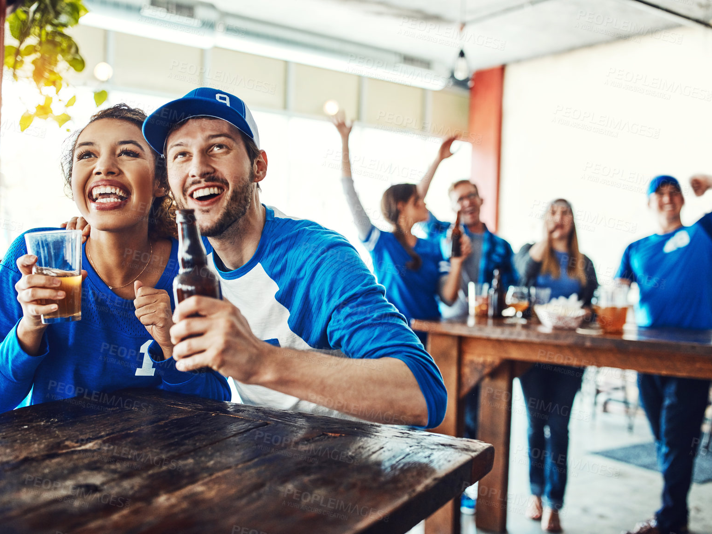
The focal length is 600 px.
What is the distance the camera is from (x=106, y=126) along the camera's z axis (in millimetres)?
1546

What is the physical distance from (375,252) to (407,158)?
15.7ft

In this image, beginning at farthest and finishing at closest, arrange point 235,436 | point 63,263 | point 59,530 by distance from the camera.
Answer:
point 63,263
point 235,436
point 59,530

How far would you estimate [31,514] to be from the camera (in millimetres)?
738

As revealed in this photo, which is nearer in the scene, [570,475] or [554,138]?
[570,475]

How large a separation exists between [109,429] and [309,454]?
0.39 m

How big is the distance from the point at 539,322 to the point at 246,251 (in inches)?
75.8

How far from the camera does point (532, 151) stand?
7.24 m

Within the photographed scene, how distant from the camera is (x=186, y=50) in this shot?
6.08 meters

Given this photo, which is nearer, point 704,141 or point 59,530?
point 59,530

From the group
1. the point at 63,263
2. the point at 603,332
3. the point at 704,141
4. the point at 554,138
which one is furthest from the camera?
the point at 554,138

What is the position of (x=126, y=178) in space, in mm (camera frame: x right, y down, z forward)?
(-581, -225, 1526)

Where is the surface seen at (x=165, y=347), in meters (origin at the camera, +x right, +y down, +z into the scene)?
(-0.44, 0.19, 1.40)

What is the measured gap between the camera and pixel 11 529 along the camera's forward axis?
70cm

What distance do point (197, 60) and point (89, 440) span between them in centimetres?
577

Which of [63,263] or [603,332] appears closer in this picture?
[63,263]

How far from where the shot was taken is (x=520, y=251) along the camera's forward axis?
357 centimetres

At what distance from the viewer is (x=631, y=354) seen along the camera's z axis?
235cm

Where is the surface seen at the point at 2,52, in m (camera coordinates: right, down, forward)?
(-1.14, -0.69, 1.93)

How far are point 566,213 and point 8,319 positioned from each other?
109 inches

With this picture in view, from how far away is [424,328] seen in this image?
9.27 feet

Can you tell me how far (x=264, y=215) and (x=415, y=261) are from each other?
5.44 ft

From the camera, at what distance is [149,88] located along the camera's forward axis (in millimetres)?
5902
